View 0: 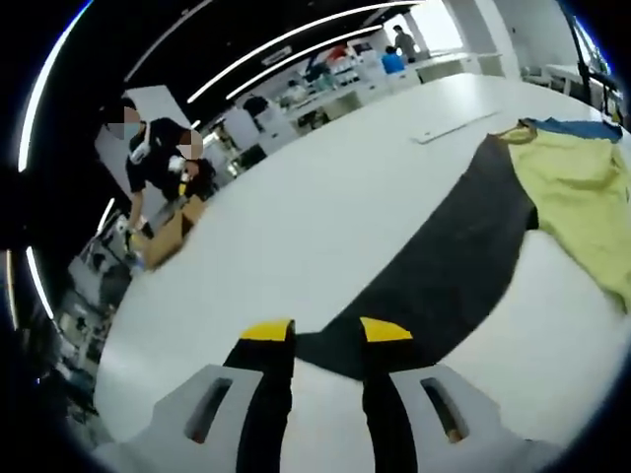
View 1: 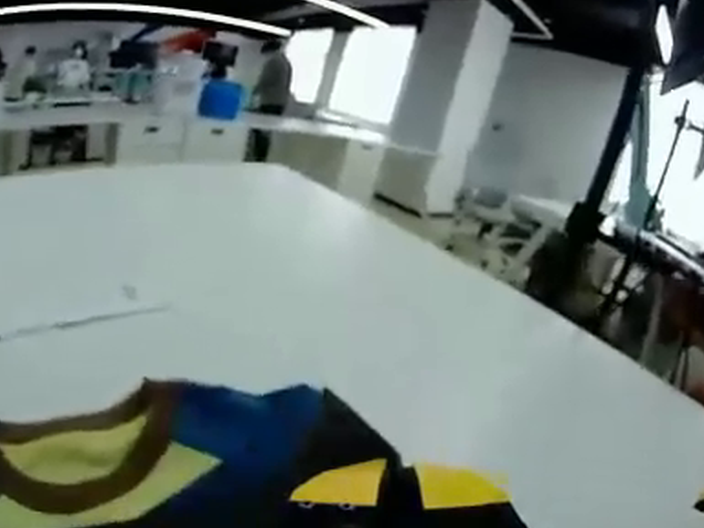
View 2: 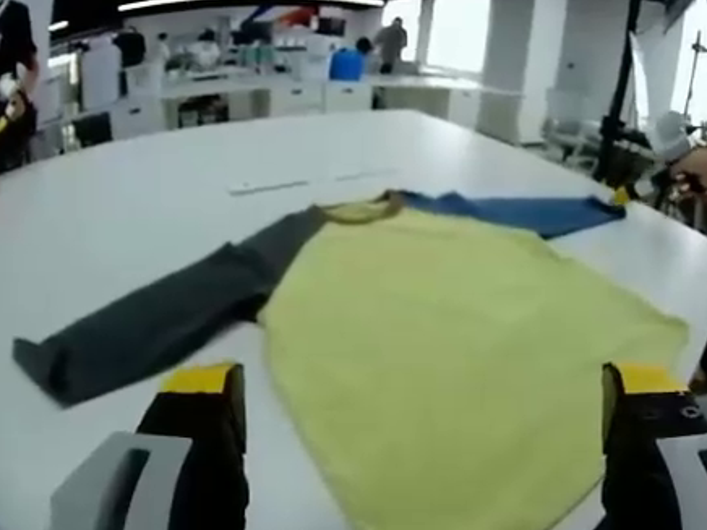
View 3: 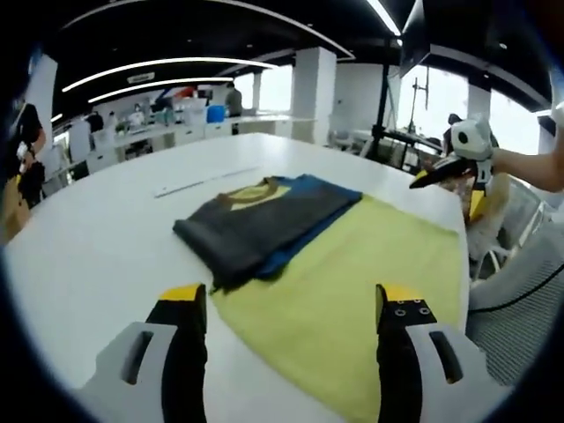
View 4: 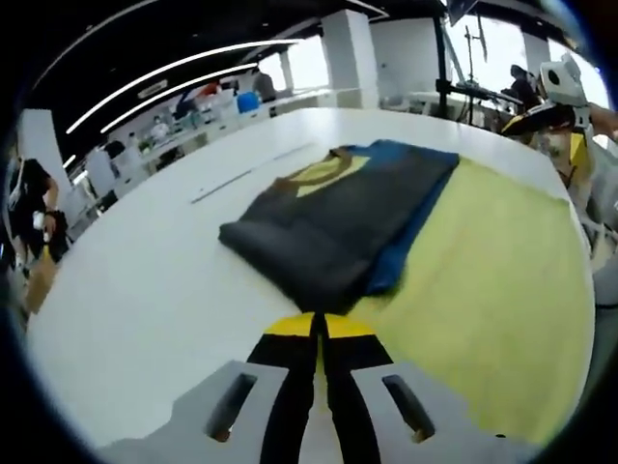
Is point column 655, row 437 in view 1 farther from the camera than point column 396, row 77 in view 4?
no
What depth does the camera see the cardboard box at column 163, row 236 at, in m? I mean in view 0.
0.658
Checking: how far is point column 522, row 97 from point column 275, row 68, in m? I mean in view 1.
3.001
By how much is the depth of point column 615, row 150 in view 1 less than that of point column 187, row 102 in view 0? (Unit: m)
3.001
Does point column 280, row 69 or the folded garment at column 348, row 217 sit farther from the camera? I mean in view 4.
point column 280, row 69
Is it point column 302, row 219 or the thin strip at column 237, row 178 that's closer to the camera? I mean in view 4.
point column 302, row 219
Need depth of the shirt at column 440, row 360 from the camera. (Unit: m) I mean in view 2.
0.253
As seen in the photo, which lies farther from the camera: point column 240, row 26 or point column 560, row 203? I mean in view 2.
point column 240, row 26
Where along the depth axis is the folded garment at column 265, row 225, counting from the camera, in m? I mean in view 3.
0.274
